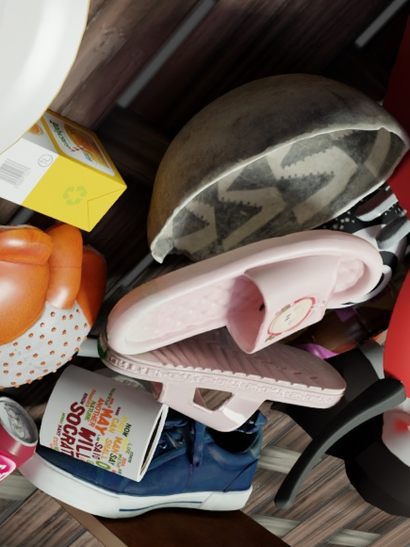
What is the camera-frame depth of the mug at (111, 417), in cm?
75.3
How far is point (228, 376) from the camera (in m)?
0.713
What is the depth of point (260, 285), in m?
0.620
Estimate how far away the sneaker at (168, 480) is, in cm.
84.3
